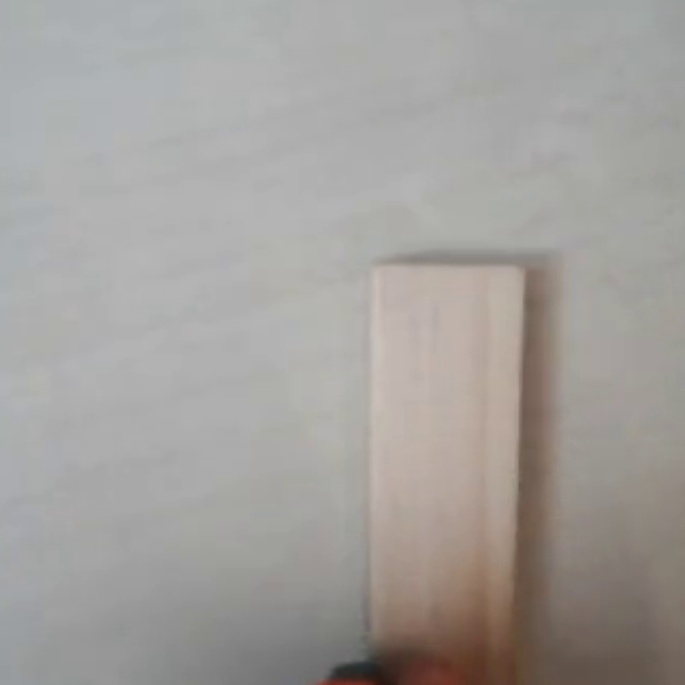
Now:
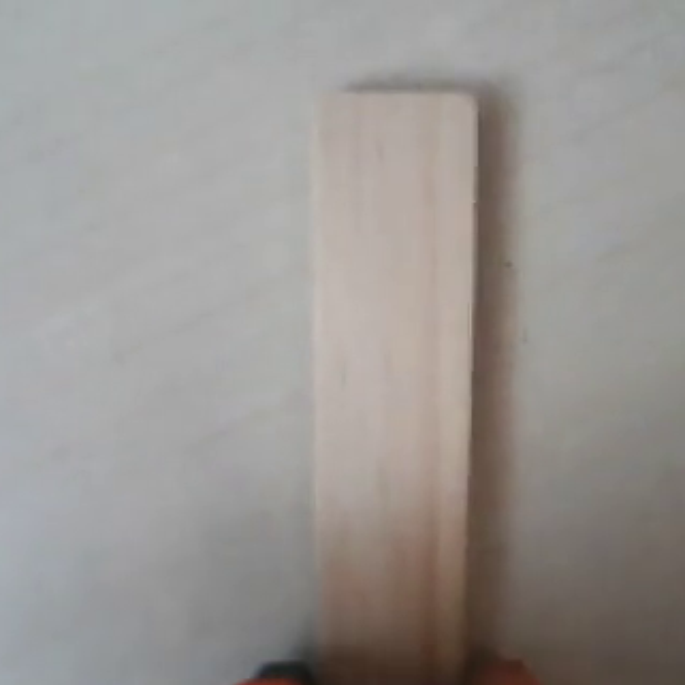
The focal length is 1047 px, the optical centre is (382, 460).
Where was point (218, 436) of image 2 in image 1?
[151, 514]
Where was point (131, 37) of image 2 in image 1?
[137, 120]
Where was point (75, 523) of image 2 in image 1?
out of view
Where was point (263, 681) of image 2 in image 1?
on the gripper
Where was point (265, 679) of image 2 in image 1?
on the gripper
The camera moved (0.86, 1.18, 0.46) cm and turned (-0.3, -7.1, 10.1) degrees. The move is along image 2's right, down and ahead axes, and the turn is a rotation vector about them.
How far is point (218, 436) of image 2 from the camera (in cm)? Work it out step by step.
Same point in image 1: (151, 514)
Lens distortion: small
Without the rotation = (151, 514) rotated by (0.3, 7.1, -10.1) degrees = (296, 535)
Shift in y = 535 - 436 = 99 px
Pixels from centre = 535 - 460 = 75 px
Depth = (focal length · move down - pixels from centre · move ahead) / shift = (1047 · 1.18 - 75 · 0.46) / 99 = (1235.46 - 34.5) / 99 = 1200.96 / 99 = 12.1 cm
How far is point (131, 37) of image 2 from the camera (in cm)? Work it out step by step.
Same point in image 1: (137, 120)
Lens distortion: small
Without the rotation = (137, 120) rotated by (0.3, 7.1, -10.1) degrees = (215, 158)
Shift in y = 158 - 37 = 121 px
Pixels from centre = 158 - 460 = -302 px
Depth = (focal length · move down - pixels from centre · move ahead) / shift = (1047 · 1.18 - (-302) · 0.46) / 121 = (1235.46 - (-138.92)) / 121 = 1374.38 / 121 = 11.4 cm
